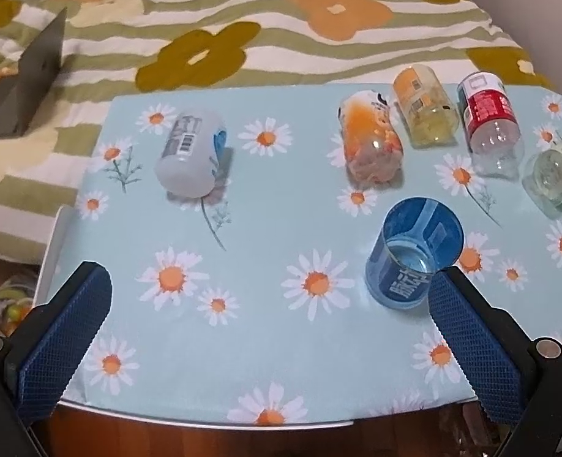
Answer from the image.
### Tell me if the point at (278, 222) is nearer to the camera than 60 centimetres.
yes

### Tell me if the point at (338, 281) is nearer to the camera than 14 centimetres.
no

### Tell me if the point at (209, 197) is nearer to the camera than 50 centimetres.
yes

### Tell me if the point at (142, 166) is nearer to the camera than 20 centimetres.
no

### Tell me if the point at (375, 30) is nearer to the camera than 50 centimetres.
no

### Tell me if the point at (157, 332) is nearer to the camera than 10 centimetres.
no

